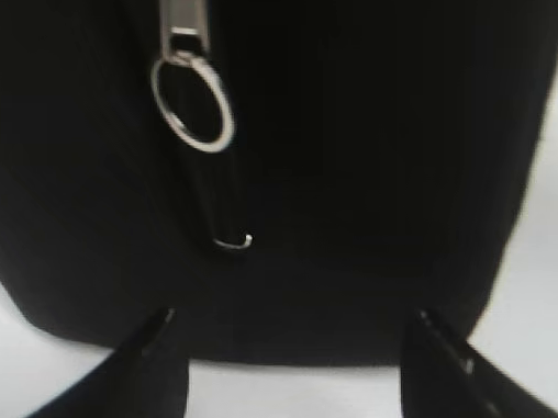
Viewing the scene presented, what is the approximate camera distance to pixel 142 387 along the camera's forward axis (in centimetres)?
9.0

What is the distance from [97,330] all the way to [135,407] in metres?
0.11

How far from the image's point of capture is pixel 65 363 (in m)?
0.19

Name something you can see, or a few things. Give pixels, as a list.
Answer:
- zipper (186,54)

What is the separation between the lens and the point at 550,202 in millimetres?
205

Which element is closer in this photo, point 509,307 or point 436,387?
point 436,387

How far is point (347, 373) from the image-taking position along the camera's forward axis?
7.18 inches

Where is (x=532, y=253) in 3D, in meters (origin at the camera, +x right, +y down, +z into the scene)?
(0.091, 0.016, 0.195)

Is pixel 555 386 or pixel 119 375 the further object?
pixel 555 386

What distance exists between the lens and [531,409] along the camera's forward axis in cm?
7.9

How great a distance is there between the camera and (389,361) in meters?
0.18

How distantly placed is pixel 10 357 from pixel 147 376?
12.6 cm

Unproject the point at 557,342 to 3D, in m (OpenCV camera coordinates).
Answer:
(0.092, 0.044, 0.179)

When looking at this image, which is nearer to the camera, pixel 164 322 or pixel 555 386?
pixel 164 322

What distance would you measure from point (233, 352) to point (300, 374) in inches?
0.94

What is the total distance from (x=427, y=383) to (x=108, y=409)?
0.181ft

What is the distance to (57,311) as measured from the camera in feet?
0.60

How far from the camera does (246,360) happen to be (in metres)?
0.18
